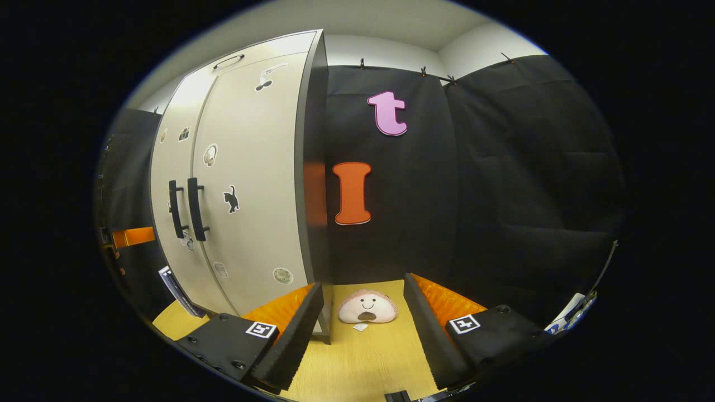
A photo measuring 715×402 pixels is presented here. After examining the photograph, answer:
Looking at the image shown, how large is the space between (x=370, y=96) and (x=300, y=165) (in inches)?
30.99

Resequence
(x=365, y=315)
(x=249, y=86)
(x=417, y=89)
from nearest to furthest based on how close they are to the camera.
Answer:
1. (x=249, y=86)
2. (x=365, y=315)
3. (x=417, y=89)

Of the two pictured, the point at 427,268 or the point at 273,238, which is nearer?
the point at 273,238

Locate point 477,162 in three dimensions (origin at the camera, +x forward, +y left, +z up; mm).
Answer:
(748, -618, 250)

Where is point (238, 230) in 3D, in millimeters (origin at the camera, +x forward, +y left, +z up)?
(317, 257, -62)

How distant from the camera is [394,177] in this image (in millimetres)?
877

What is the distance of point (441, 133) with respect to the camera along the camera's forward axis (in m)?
0.853

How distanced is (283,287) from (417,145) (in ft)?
2.995

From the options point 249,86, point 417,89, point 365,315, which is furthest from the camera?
point 417,89

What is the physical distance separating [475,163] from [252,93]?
0.987m

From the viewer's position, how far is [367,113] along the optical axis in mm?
826

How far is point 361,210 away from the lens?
0.886 metres

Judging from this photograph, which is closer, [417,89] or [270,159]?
[270,159]

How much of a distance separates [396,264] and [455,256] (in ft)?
1.209

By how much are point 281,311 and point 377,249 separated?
867mm

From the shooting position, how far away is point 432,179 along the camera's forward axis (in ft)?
2.892

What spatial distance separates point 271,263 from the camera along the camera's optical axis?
13.45 inches

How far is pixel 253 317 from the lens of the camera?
0.248 feet

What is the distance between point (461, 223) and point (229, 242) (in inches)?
40.86

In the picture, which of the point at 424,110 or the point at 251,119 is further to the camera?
the point at 424,110

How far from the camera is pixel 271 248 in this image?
33.7 cm

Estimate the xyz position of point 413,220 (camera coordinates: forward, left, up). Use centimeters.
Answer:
(90.7, -29.3, -9.3)

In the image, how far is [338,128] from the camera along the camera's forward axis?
824 mm
